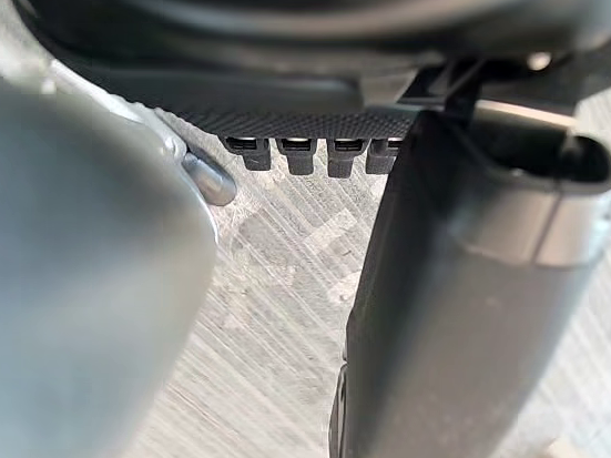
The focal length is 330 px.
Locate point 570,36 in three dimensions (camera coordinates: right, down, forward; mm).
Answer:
(32, -24, 39)

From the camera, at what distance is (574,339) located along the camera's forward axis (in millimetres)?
830

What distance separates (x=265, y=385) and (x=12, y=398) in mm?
662

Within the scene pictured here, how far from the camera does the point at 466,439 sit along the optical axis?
0.06m

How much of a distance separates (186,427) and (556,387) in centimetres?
94.5

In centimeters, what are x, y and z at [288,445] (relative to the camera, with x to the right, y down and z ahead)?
(-3.8, 50.9, 77.7)

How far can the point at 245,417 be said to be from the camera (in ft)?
2.44

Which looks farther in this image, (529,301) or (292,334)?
(292,334)

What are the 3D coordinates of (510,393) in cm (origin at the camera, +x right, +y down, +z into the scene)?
(3.3, 2.6, 5.1)

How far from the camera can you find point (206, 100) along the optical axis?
0.06m

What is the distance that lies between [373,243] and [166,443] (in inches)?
34.51

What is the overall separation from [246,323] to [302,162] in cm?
62.3

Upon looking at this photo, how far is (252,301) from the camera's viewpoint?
67.8 cm

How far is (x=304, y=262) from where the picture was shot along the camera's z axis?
0.67 meters

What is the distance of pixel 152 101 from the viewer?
0.211 ft

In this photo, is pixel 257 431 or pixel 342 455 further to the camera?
pixel 257 431

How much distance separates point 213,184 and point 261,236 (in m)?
0.13

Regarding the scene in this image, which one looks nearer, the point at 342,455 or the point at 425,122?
the point at 425,122

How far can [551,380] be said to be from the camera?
2.792 feet

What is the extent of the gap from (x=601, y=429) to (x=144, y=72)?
140.2 centimetres

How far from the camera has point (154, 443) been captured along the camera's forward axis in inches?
28.85

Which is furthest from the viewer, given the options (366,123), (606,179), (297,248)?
(297,248)

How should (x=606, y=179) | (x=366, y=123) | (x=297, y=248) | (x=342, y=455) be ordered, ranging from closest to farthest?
1. (x=606, y=179)
2. (x=366, y=123)
3. (x=342, y=455)
4. (x=297, y=248)
